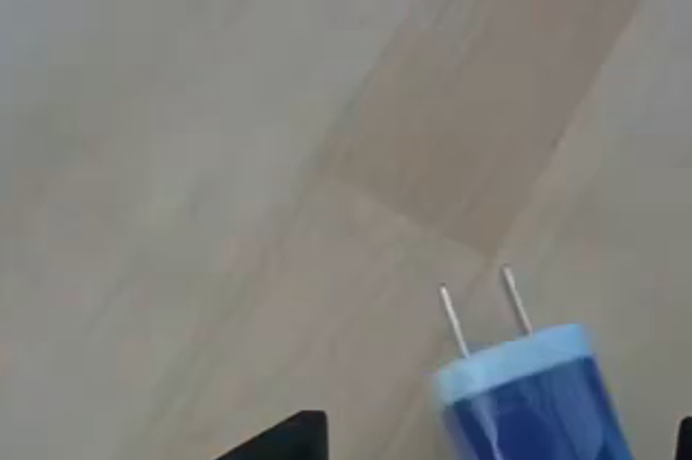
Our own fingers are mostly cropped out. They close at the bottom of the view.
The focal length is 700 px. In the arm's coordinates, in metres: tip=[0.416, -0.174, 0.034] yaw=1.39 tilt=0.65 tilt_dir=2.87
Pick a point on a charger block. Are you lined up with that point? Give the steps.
Charger block: pixel (541, 445)
Spot straight below the gripper: (490, 452)
Gap right in the image ~ 0.008 m
Gap up in the image ~ 0.000 m
Image right, in the arm's axes = (cos(yaw), sin(yaw)) = (cos(1.39), sin(1.39)) = (0.180, 0.984)
Image up, in the arm's axes = (-sin(yaw), cos(yaw)) = (-0.984, 0.180)
Move = gap right * image right + gap up * image up = 0.008 * (0.180, 0.984) + 0.000 * (-0.984, 0.180) = (0.001, 0.008) m
New position = tip + move = (0.416, -0.174) + (0.001, 0.008) = (0.417, -0.166) m
Distance to move = sqrt(0.001**2 + 0.008**2) = 0.008 m
Lined up (within 0.02 m)? 0.008 < 0.02, so yes
